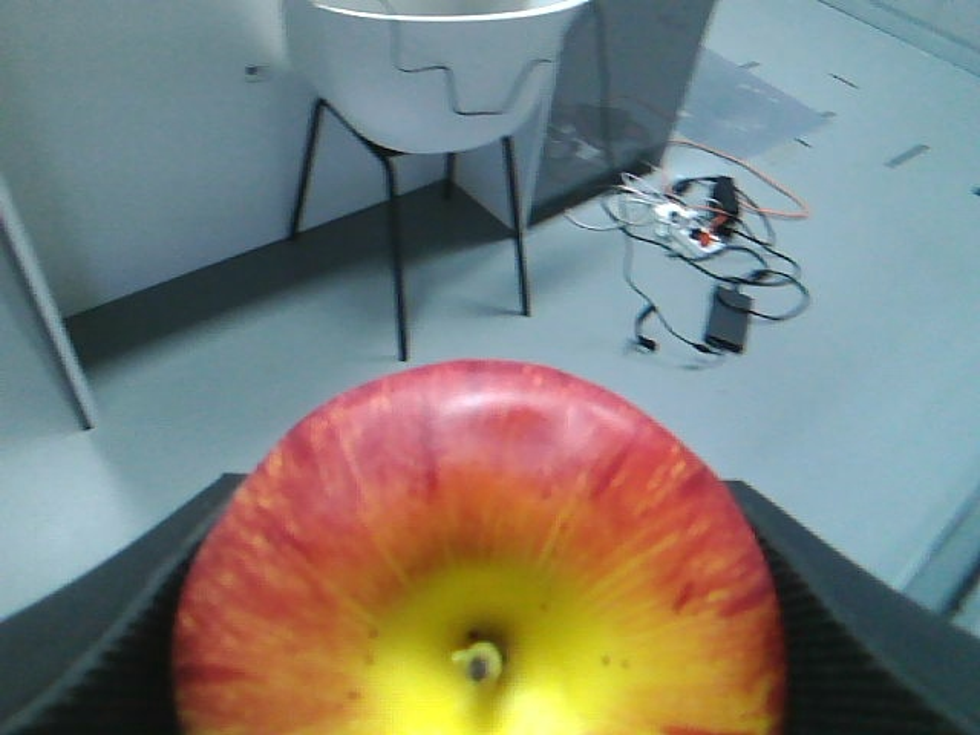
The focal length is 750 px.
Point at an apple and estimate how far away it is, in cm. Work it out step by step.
Location: (475, 550)
Opposite edges: (202, 547), (758, 547)
Apparent span = 758 - 202 = 556 px
Physical span ≈ 7.0 cm
Depth = focal length · physical span / apparent span = 750 · 7.0 / 556 = 9.4 cm
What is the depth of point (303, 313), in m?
1.783
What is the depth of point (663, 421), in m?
1.705
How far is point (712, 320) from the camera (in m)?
1.937
